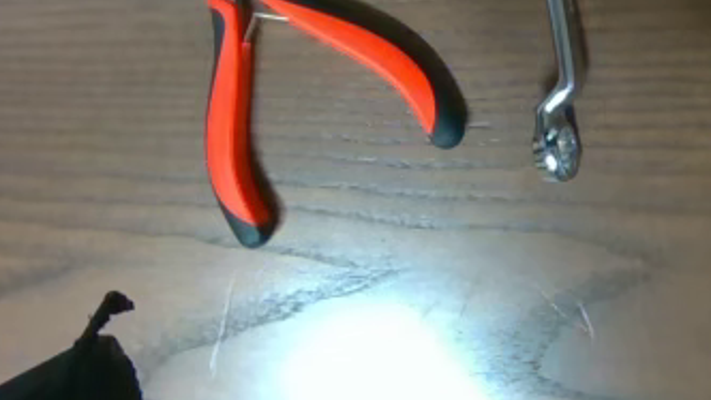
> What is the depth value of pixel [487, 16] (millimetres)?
Roughly 213 millimetres from the viewpoint.
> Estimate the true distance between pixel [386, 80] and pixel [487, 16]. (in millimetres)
Around 38 millimetres, point to point.
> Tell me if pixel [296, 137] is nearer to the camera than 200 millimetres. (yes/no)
No.
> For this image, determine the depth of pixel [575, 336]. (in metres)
I'd say 0.23 metres.
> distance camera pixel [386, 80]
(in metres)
0.22 metres or so.
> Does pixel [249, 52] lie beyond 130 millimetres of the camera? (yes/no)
Yes.
